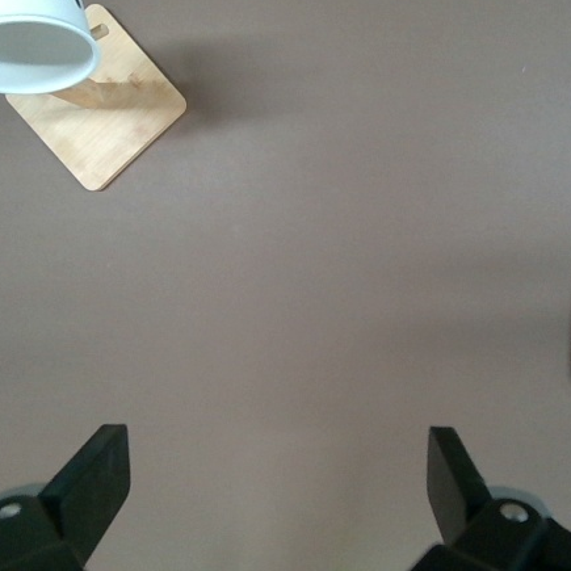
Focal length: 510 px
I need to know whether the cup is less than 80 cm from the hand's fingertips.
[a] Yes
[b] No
a
